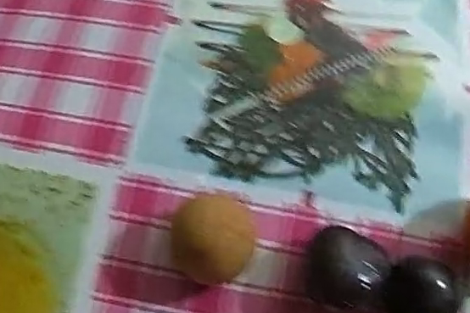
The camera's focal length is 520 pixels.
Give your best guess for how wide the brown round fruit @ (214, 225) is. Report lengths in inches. Around 0.9 in, I'd say.
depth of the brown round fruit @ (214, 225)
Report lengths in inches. The depth is 5.6 in.
